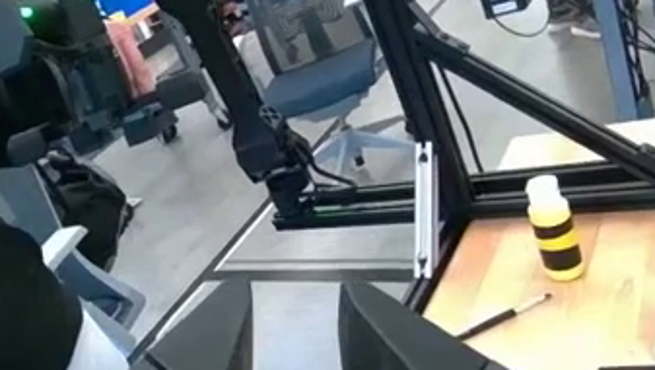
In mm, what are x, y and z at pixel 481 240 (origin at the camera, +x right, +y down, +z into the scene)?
(166, 61, 725)

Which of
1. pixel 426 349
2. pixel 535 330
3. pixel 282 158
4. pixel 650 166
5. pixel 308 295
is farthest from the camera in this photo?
pixel 308 295

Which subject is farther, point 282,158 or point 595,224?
point 282,158

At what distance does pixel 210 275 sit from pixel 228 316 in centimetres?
267.8

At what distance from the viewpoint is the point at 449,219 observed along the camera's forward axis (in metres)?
0.761

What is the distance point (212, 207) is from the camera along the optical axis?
11.027 feet

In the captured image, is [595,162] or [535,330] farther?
[595,162]

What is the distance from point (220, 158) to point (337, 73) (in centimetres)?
148.5

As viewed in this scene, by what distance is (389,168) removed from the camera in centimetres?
294.6

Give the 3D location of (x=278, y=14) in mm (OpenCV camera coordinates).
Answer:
(-242, -818, 3052)

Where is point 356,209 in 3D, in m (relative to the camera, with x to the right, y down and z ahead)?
(0.036, 0.033, 0.862)

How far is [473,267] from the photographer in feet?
2.254

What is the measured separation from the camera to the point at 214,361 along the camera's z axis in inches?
2.86

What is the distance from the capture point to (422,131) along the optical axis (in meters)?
0.723

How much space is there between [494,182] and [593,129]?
15.2 centimetres

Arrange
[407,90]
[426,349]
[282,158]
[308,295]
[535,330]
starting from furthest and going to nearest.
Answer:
[308,295], [282,158], [407,90], [535,330], [426,349]

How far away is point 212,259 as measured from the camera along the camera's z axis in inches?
110.86

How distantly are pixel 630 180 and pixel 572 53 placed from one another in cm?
266.2

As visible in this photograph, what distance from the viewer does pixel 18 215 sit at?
1.526m

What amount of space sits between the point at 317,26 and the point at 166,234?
1.323 metres

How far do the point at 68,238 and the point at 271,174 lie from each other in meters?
0.729

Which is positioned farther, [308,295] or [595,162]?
[308,295]

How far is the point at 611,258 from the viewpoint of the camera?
2.052 ft
